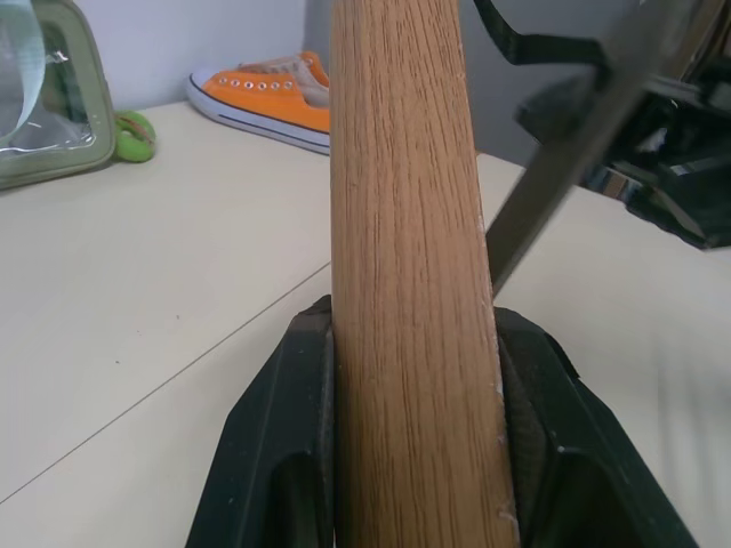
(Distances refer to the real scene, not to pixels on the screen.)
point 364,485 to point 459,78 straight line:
8.4 centimeters
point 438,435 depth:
6.9 centimeters
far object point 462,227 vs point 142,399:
Point 142,399
